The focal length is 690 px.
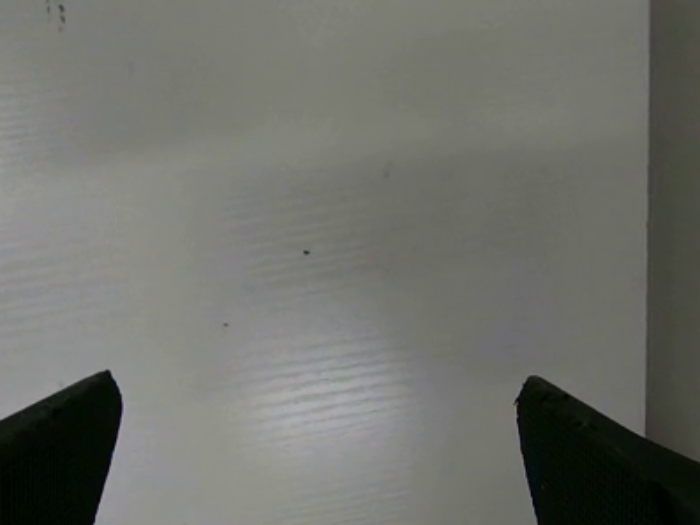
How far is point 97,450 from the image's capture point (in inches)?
5.30

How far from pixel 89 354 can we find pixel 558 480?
0.199 meters

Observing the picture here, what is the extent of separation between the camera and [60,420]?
11.8 cm

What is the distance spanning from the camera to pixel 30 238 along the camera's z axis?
249 mm

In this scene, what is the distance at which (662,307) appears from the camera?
13.00 inches

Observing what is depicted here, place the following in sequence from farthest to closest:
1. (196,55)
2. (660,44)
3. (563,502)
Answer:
(660,44) > (196,55) > (563,502)

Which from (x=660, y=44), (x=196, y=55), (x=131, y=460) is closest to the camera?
(x=196, y=55)

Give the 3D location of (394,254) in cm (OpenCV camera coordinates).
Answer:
(1.8, -0.3, 28.6)

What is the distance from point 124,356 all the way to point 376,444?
0.375ft

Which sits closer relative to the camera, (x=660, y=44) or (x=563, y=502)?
(x=563, y=502)

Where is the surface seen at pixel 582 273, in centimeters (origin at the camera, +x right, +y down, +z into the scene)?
(10.4, 0.5, 31.0)

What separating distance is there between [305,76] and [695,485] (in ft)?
0.691

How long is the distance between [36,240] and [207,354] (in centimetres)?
7.7

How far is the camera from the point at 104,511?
0.276 m

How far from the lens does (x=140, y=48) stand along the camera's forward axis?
0.246 metres

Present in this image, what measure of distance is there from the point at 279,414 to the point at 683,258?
199 mm

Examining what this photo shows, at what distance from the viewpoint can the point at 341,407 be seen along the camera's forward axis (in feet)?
0.964

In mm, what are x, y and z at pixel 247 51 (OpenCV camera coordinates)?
(-37, -76, 256)

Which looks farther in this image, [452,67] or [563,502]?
[452,67]

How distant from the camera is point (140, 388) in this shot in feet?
0.886

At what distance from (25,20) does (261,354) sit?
0.147 meters

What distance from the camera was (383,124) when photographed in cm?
27.4

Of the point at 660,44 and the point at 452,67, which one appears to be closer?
the point at 452,67
